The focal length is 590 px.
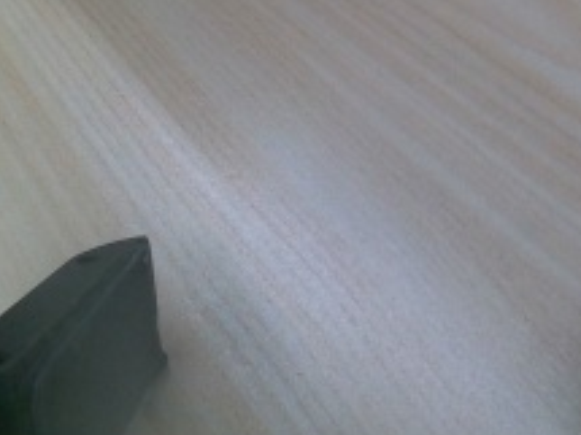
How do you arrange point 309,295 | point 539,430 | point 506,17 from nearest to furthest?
point 539,430
point 309,295
point 506,17

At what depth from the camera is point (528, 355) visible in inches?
4.62

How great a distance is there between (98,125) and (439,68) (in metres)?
0.10

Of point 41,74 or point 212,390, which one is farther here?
point 41,74

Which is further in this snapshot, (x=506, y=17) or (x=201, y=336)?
(x=506, y=17)

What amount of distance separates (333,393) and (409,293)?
0.091 feet

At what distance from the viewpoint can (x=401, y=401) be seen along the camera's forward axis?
116 millimetres

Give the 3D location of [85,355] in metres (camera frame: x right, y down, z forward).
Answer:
(-0.025, 0.017, 0.075)

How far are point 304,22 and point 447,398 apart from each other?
4.70 inches

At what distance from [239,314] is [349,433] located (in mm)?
35

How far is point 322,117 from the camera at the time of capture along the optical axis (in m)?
0.16

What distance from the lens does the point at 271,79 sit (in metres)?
0.17

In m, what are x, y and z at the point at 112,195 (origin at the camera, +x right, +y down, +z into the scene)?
(-0.044, -0.005, 0.152)

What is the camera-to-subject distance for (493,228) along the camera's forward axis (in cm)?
13.5

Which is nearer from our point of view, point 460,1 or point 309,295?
point 309,295

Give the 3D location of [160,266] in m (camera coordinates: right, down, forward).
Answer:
(-0.030, 0.011, 0.140)

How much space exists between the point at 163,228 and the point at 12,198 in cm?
4.2

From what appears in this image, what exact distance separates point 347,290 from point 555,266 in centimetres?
4.8

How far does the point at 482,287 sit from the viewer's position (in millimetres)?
127

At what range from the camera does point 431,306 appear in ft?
0.41

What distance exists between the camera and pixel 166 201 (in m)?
0.15

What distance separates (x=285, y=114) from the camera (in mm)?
161

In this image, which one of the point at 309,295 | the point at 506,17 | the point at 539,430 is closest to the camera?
the point at 539,430
